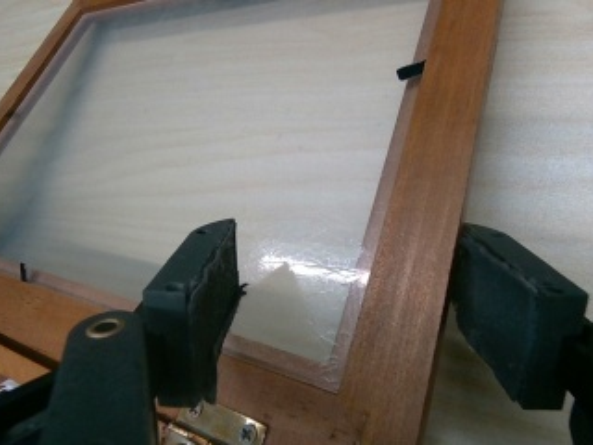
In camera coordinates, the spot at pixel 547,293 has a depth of 6.3 centimeters.
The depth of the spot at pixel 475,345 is 8.3 centimeters.
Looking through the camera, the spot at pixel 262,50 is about 19.5 centimeters away.
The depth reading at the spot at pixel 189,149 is 19.6 centimeters.
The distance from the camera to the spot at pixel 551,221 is 11.8 centimeters.
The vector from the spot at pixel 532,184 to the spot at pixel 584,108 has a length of 2.9 centimeters.
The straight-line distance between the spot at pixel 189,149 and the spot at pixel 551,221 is 15.4 centimeters.
